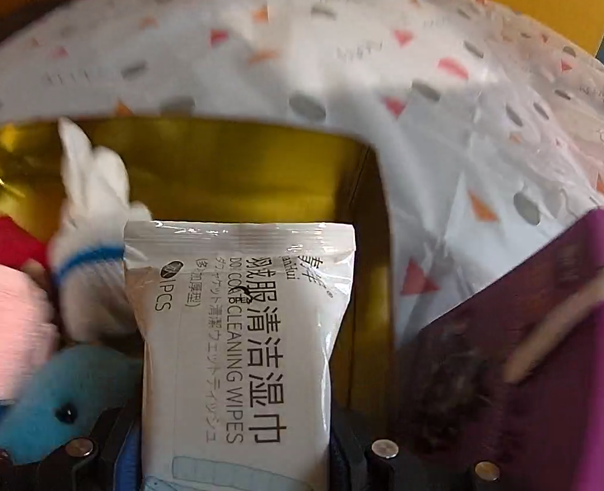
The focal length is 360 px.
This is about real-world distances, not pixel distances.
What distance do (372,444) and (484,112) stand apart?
35.6cm

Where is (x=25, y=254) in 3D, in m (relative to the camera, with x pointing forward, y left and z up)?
(0.130, 0.124, -0.001)

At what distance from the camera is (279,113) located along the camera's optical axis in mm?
257

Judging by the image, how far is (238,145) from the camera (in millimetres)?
191

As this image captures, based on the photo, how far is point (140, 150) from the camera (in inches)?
7.69

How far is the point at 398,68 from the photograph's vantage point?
0.325m

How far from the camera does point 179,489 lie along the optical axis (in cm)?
7.2

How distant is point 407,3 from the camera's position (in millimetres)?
381

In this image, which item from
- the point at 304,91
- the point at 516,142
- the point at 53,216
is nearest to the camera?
the point at 53,216

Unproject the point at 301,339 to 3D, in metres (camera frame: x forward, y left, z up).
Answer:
(0.099, 0.000, -0.026)

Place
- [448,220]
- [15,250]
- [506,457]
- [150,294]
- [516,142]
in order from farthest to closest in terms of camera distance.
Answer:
[516,142] → [448,220] → [15,250] → [150,294] → [506,457]

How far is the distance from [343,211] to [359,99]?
12.7 cm

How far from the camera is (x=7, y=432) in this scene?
81 mm

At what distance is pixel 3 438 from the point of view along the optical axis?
79mm

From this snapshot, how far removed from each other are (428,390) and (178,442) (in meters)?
0.117

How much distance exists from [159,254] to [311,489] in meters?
0.085

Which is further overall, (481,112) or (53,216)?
(481,112)

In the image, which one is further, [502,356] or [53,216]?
[53,216]

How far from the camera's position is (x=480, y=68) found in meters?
0.364

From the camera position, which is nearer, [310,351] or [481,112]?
[310,351]

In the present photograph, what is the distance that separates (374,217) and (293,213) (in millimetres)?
59

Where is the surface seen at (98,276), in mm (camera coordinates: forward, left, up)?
(130, 82, -12)

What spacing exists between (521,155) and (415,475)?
0.332m
